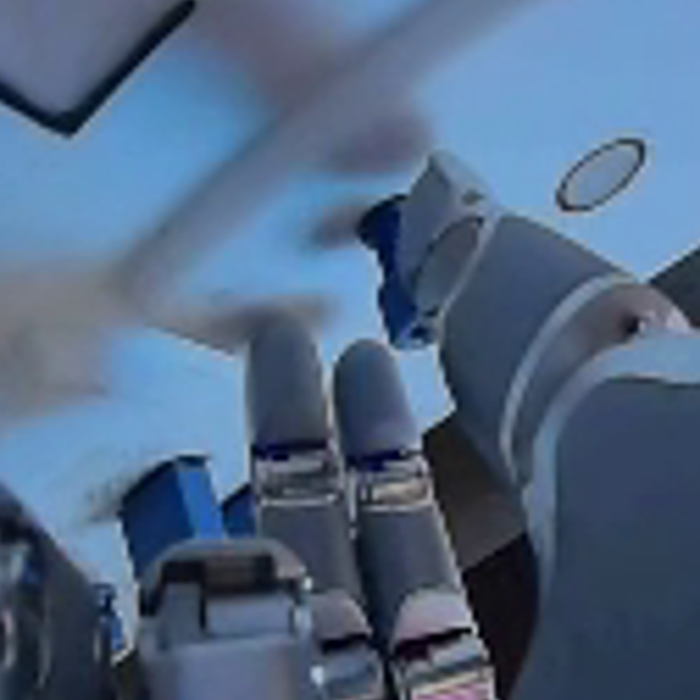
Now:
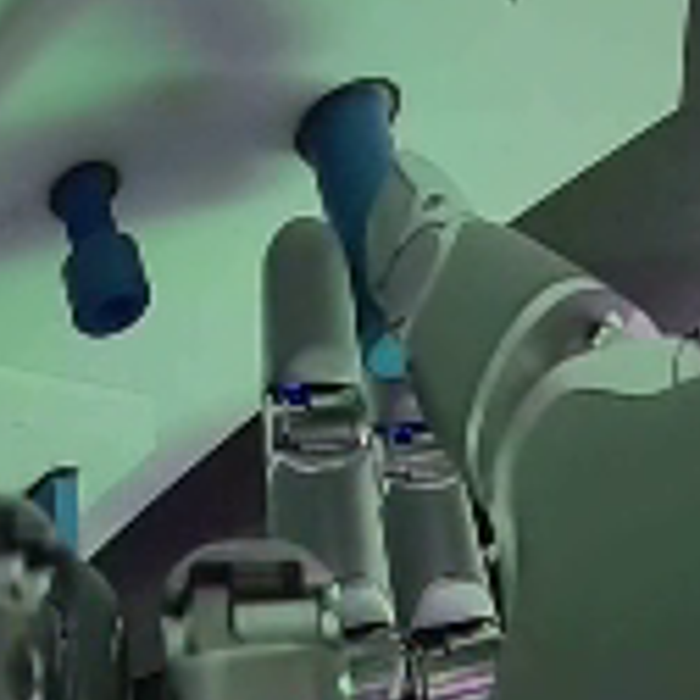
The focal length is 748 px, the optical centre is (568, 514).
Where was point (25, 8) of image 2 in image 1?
[389, 51]
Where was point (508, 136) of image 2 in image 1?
out of view
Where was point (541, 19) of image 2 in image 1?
out of view
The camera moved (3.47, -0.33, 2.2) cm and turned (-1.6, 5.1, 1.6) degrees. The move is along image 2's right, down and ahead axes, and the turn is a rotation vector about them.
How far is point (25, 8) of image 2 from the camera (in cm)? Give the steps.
In image 1: (389, 51)
Lens distortion: too large to triangulate
Depth ≈ 7.5 cm
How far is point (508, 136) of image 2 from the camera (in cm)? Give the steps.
In image 1: out of view, so can't triangulate
Depth ≈ 18.9 cm
